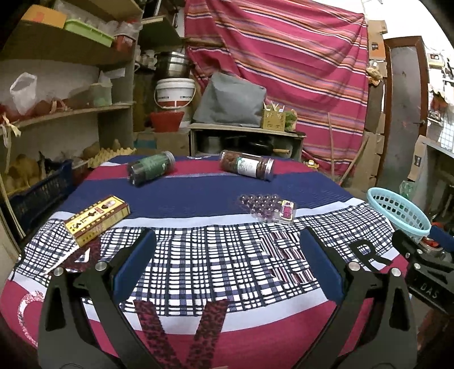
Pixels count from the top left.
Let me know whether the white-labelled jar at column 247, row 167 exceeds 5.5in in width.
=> no
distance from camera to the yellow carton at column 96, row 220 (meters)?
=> 0.217m
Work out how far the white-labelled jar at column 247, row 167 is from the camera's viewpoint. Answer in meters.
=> 0.447m
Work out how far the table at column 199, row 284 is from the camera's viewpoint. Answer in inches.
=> 6.7in
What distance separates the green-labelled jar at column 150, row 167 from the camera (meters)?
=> 0.392m
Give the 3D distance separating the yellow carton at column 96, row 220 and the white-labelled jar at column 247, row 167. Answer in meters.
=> 0.358m
